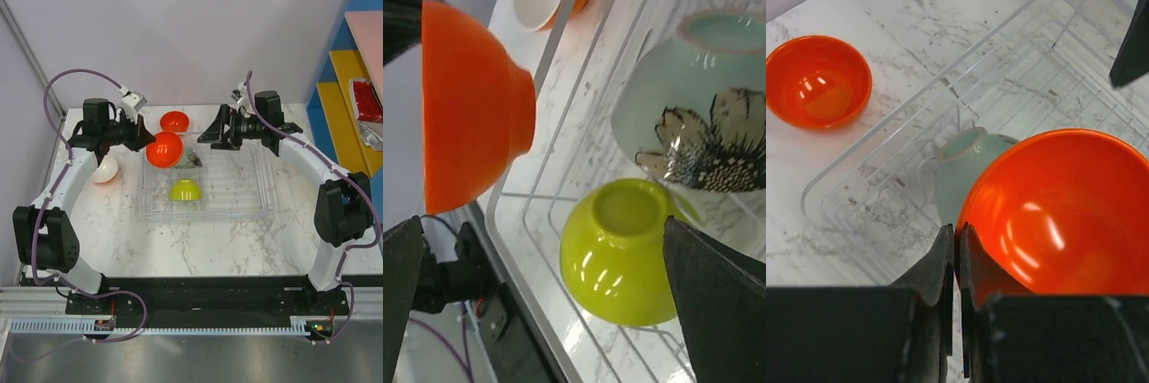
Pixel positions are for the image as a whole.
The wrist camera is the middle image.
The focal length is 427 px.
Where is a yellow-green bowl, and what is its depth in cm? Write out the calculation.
Position in the image: (626, 250)
Edge pixels: (607, 321), (642, 179)
Size in pixels = √((642 - 607)² + (321 - 179)²) = 146 px
Real size ≈ 9.8 cm
Distance from the camera = focal length × real size / size in pixels = 427 × 9.8 / 146 = 28.7 cm
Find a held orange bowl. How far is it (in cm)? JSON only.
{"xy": [473, 103], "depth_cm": 19.1}
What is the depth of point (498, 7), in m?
0.66
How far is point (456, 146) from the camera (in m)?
0.19
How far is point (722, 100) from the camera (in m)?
0.21
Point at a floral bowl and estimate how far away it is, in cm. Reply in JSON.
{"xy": [724, 120], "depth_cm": 21.0}
